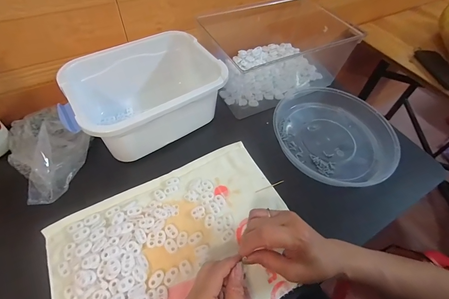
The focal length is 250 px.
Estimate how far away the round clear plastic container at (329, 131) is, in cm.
49.7
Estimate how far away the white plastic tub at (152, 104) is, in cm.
47.5
